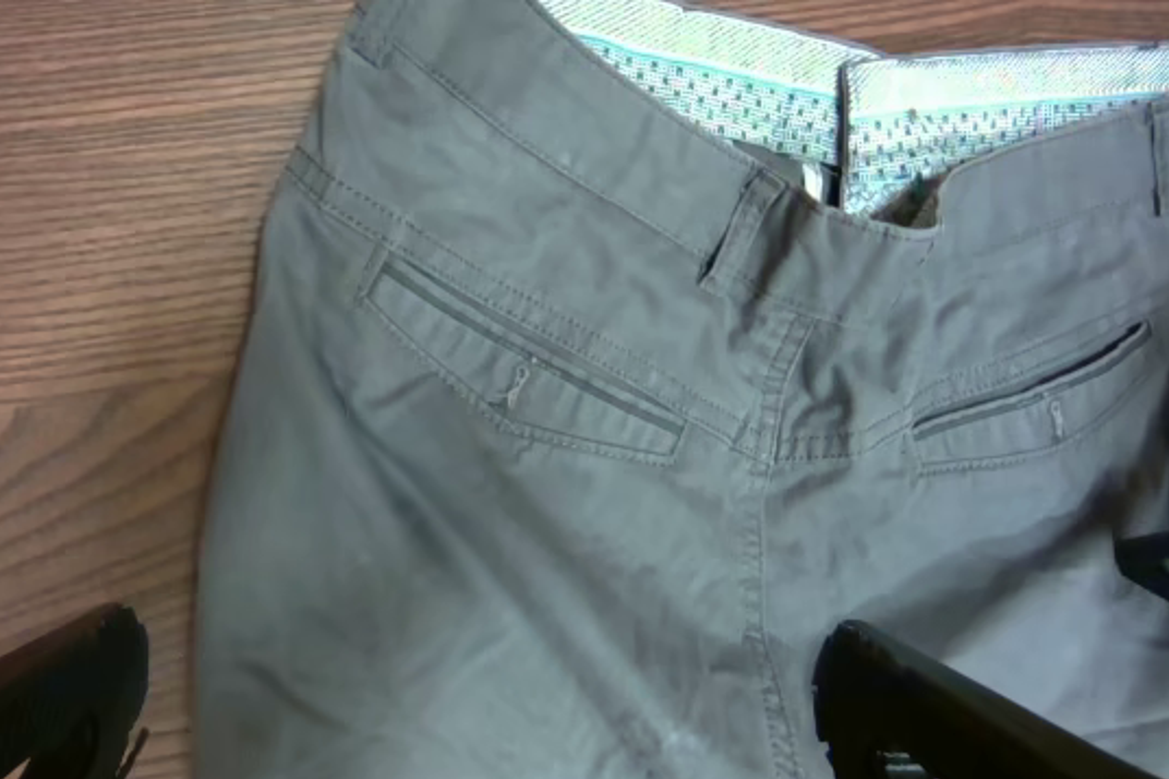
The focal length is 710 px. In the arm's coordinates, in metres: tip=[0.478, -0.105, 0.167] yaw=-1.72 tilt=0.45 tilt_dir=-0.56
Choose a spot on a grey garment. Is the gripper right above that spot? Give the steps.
Grey garment: pixel (666, 415)
Where the gripper would land: (397, 462)
Error right in the picture: about 0.107 m
Error up in the picture: about 0.017 m
Picture right, in the arm's axes = (cos(yaw), sin(yaw)) = (cos(-1.72), sin(-1.72)) = (-0.149, -0.989)
Picture up, in the arm's axes = (-sin(yaw), cos(yaw)) = (0.989, -0.149)
Move = error right * picture right + error up * picture up = 0.107 * (-0.149, -0.989) + 0.017 * (0.989, -0.149) = (0.001, -0.108) m
Goal = tip + move = (0.478, -0.105) + (0.001, -0.108) = (0.479, -0.213) m
Length of the move = sqrt(0.001^2 + (-0.108)^2) = 0.108 m
Lined up (within 0.02 m)? 0.108 >= 0.02, so no
